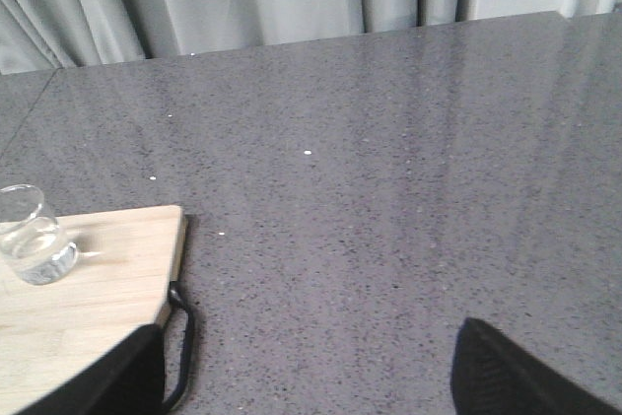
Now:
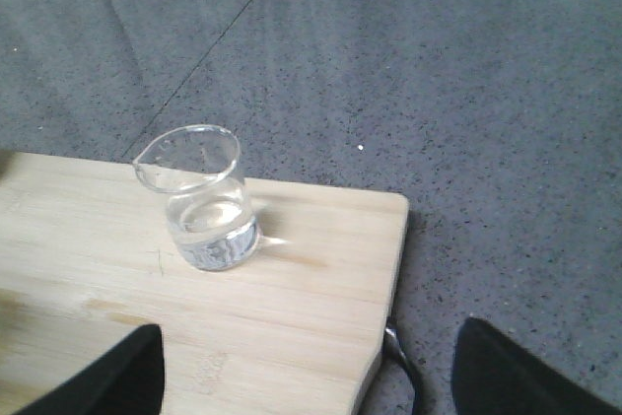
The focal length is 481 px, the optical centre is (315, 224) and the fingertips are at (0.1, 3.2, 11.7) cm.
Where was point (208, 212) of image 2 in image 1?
[33, 244]
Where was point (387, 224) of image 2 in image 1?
[167, 225]
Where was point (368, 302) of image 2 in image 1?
[156, 275]
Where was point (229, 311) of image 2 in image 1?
[62, 305]
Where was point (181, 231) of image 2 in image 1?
[15, 259]
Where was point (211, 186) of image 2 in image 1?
[28, 225]
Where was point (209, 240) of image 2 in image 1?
[39, 264]
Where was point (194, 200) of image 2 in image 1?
[21, 238]
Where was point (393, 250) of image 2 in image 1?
[171, 241]
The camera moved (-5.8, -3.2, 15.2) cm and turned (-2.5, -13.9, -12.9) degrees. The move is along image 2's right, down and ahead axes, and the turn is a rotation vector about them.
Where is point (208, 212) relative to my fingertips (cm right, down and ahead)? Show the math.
In image 1: (33, 244)
Lens distortion: small
Without the rotation = (33, 244) rotated by (2.5, 13.9, 12.9) degrees = (176, 177)
Shift in y = 177 − 212 = -35 px
Pixels from centre = 177 − 224 = -47 px
Depth = (focal length × move down − pixels from centre × move ahead) ÷ shift = (481 × (-3.2) − (-47) × 15.2) ÷ (-35) = (-1539.2 − (-714.4)) ÷ (-35) = -824.8 ÷ (-35) = 23.6 cm
Right of the camera = (x − centre x) × depth ÷ focal length = (208 − 315) × 23.6 ÷ 481 = -5.2 cm
Down from the camera = (y − centre y) × depth ÷ focal length = (212 − 224) × 23.6 ÷ 481 = -0.6 cm
Offset = (right, down, depth) − fingertips = (-5.2, -0.6, 23.6) − (0.1, 3.2, 11.7) = (-5.3, -3.8, 11.9) cm
Between the fingers? no
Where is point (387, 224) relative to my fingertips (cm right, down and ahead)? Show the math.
In image 1: (167, 225)
Lens distortion: small
Without the rotation = (167, 225) rotated by (2.5, 13.9, 12.9) degrees = (293, 186)
Shift in x = 293 − 387 = -94 px
Pixels from centre = 293 − 315 = -22 px
Depth = (focal length × move right − pixels from centre × move ahead) ÷ shift = (481 × (-5.8) − (-22) × 15.2) ÷ (-94) = (-2789.8 − (-334.4)) ÷ (-94) = -2455.4 ÷ (-94) = 26.1 cm
Right of the camera = (x − centre x) × depth ÷ focal length = (387 − 315) × 26.1 ÷ 481 = 3.9 cm
Down from the camera = (y − centre y) × depth ÷ focal length = (224 − 224) × 26.1 ÷ 481 = 0.0 cm
Offset = (right, down, depth) − fingertips = (3.9, 0.0, 26.1) − (0.1, 3.2, 11.7) = (3.8, -3.2, 14.4) cm
Between the fingers? no
